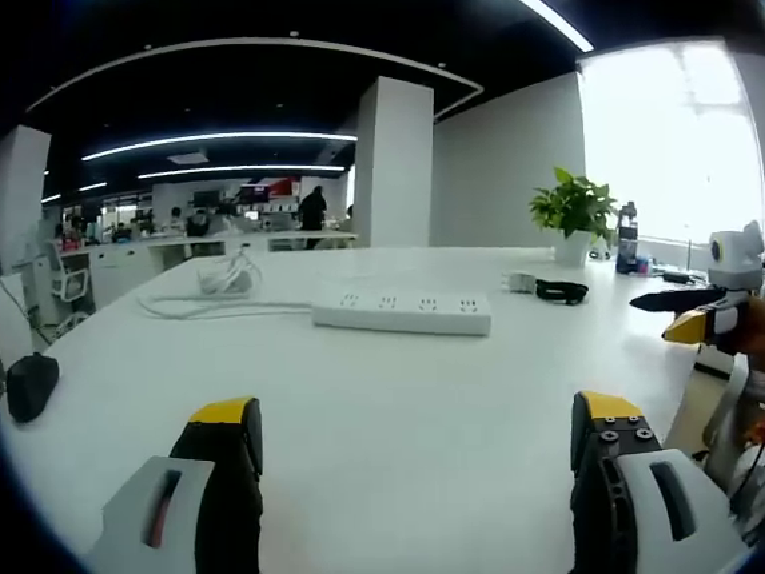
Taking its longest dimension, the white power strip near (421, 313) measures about 20 centimetres.
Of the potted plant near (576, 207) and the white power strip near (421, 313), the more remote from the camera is the potted plant.
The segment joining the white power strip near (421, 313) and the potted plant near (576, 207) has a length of 88 centimetres.
